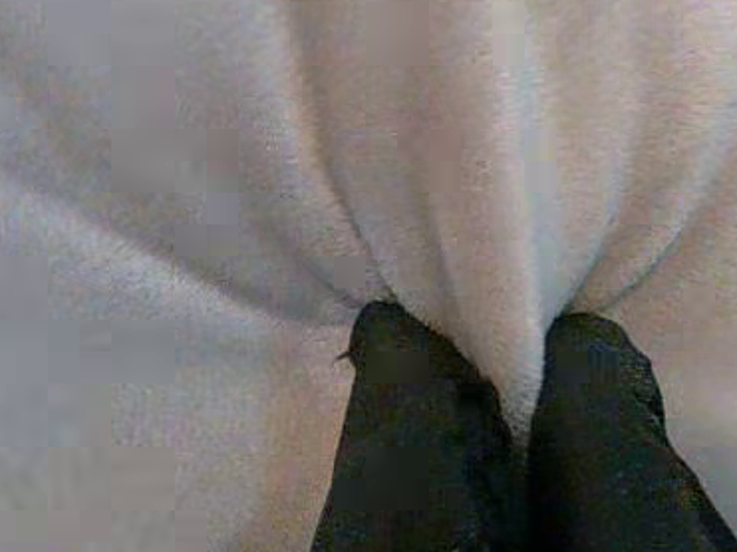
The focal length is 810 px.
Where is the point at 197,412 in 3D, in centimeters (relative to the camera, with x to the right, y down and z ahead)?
(-1.9, 1.5, 9.2)

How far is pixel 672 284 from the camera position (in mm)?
95

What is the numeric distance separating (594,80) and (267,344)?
0.047m

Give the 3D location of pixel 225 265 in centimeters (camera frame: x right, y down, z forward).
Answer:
(-1.6, -0.1, 9.6)

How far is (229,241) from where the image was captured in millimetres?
95

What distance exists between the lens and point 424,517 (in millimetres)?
60

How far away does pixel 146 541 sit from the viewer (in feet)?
0.282

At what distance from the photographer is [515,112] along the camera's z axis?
0.081 m

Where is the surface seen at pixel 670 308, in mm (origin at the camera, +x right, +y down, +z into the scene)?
(36, 4, 96)

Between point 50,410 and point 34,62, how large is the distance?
1.49 inches

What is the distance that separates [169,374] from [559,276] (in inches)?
1.74

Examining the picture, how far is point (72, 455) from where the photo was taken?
0.287 ft

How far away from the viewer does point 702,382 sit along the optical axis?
3.84 inches

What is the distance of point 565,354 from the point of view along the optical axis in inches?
2.99

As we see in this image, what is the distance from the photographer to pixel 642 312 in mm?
96

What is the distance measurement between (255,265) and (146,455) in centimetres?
2.4
